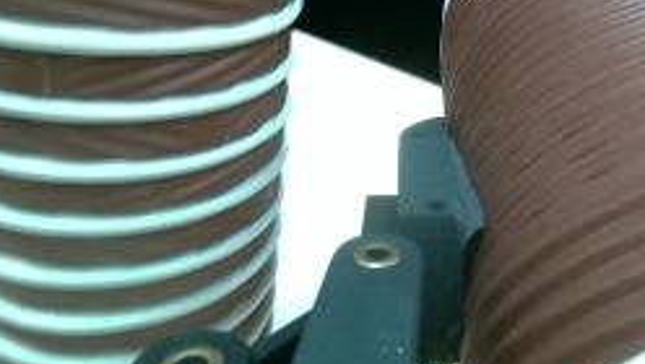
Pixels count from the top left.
Check whether the distance from the camera to the surface at 68,84 is below 2 inches. (yes/no)
Answer: no
How far is the surface at 357,334 from me, looking through this camera?
Answer: about 2.4 inches
Estimate, in the real 3D scene, the distance from the surface at 230,305 to the surface at 357,334.
Answer: about 4.3 inches
Which is the more faraway one, the surface at 513,87 or the surface at 230,305?
Answer: the surface at 230,305
is the surface at 170,185 further away than 10 inches from cam
(yes/no)
Answer: no
Which one is closer to the lens, the surface at 513,209 or the surface at 123,29, in this image?
Answer: the surface at 513,209
